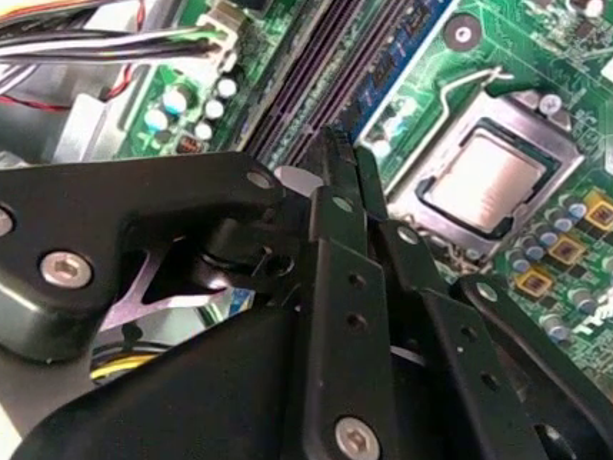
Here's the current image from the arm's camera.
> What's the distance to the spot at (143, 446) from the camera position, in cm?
6.2 centimetres
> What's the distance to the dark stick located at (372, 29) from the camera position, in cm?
17.6 centimetres
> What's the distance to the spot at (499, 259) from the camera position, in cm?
22.1 centimetres
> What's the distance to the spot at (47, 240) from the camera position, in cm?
7.6 centimetres
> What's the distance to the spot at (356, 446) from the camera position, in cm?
6.6 centimetres
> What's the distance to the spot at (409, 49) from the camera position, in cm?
18.0 centimetres
